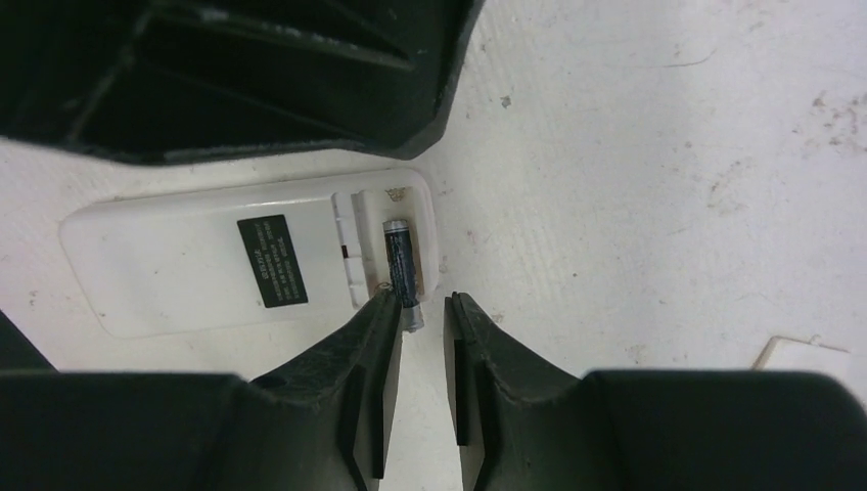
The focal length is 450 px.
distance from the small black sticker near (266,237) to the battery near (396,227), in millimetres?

47 mm

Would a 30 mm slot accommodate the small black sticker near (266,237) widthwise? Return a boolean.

true

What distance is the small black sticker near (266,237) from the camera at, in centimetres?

15.9 cm

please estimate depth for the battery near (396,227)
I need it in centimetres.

16.6 cm

